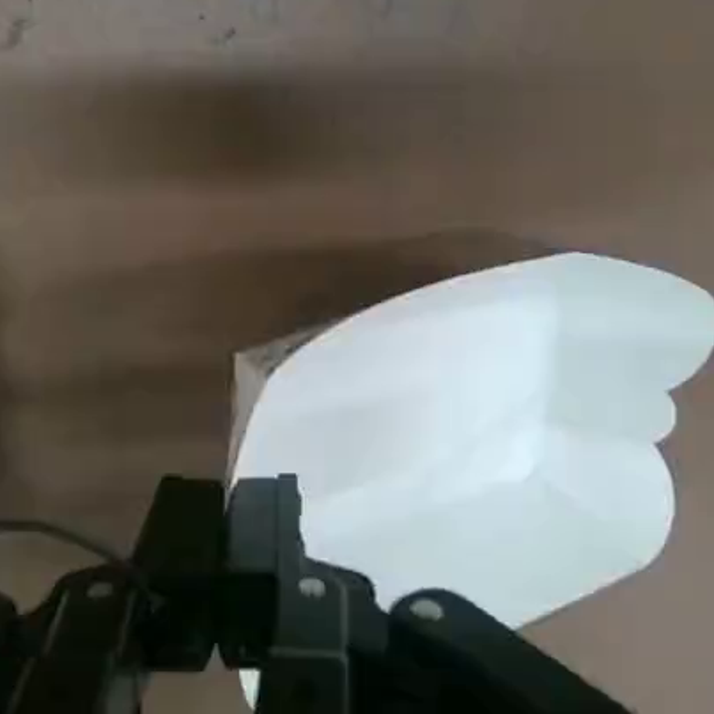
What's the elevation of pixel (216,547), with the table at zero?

11.4 centimetres

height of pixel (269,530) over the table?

11.0 centimetres

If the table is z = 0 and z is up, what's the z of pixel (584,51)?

0.0 centimetres

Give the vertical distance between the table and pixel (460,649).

14.6 centimetres

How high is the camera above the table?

21.0 centimetres

